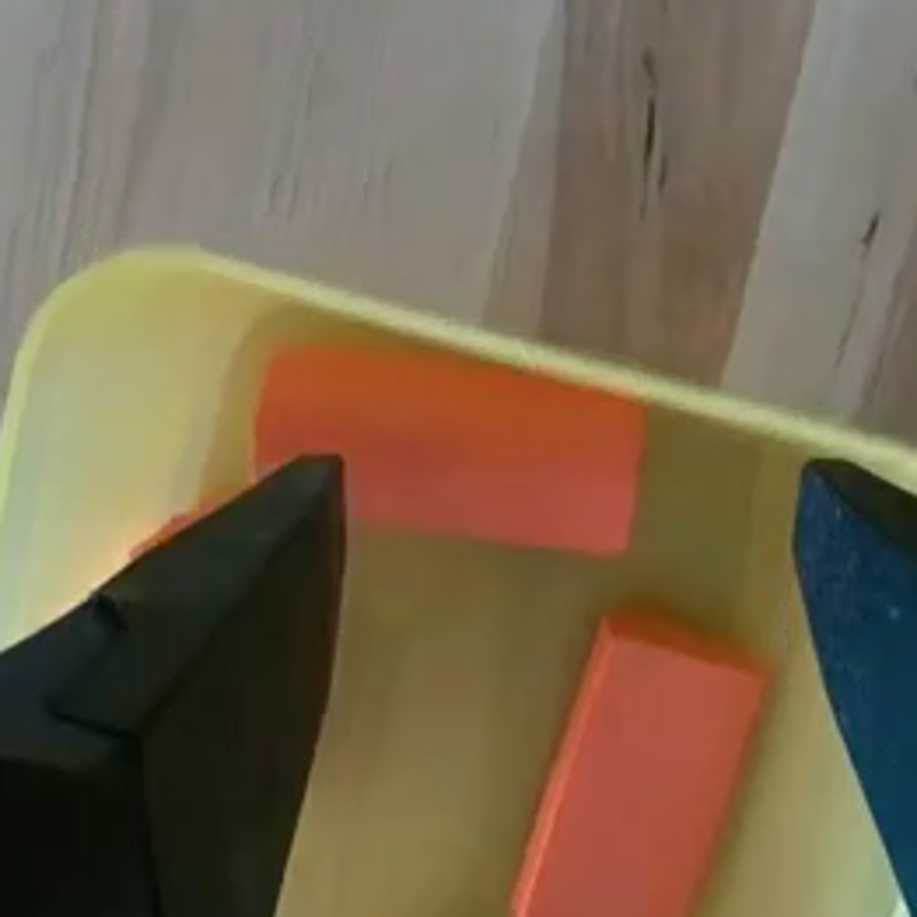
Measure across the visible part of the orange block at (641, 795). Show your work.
Physical size ≈ 3.2 cm
Opposite edges: (554, 766), (723, 822)
Apparent size = √((723 - 554)² + (822 - 766)²) = 178 px
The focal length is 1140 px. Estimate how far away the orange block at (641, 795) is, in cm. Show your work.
Distance from the camera = focal length × physical size / apparent size = 1140 × 3.2 / 178 = 20.5 cm
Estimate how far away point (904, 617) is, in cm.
8.5
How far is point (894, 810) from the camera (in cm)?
8.8
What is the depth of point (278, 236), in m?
0.203
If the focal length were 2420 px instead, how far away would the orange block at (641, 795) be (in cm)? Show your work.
Distance from the camera = focal length × physical size / apparent size = 2420 × 3.2 / 178 = 43.5 cm
